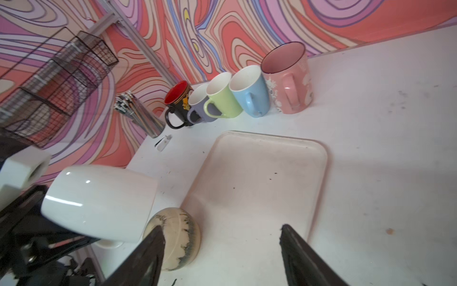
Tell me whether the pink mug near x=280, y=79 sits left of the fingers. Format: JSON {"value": false}
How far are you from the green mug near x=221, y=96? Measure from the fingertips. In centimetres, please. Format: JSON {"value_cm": 36.2}
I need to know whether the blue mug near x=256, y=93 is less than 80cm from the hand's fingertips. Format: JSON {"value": true}
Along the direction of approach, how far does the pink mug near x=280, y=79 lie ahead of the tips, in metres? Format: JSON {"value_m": 0.261}
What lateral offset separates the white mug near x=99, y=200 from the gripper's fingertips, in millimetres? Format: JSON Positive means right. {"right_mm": -134}
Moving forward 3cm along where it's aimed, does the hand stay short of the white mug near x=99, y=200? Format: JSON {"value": true}
